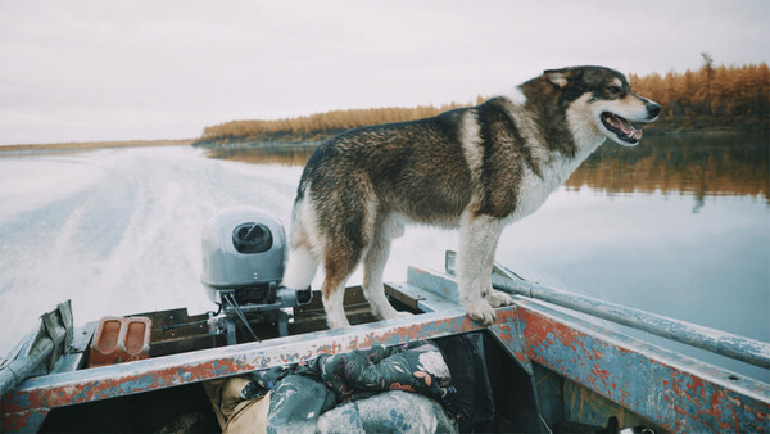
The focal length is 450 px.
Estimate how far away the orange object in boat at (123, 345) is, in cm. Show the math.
Endpoints: (90, 342), (151, 342)
Physical span ~ 35.2 cm
Span in pixels = 151 - 90 = 61 px
Distance = focal length * physical span / span in pixels = 450 * 35.2 / 61 = 259.7 cm
